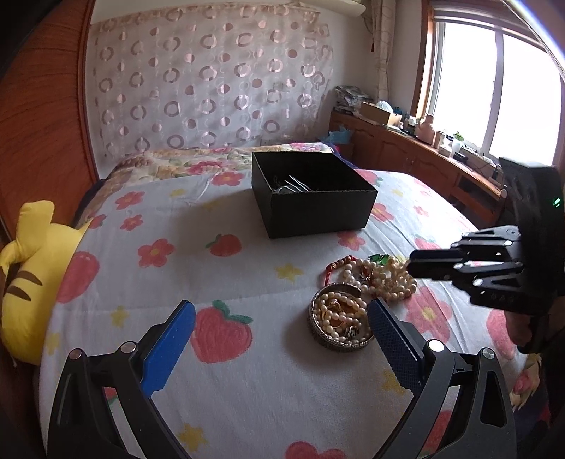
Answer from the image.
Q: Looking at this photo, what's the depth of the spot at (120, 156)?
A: about 1510 mm
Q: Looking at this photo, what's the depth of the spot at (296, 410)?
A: about 109 mm
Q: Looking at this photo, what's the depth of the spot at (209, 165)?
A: about 1049 mm
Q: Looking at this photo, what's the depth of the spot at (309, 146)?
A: about 1352 mm
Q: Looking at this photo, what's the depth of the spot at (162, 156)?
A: about 1049 mm
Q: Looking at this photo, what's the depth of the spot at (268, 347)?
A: about 145 mm
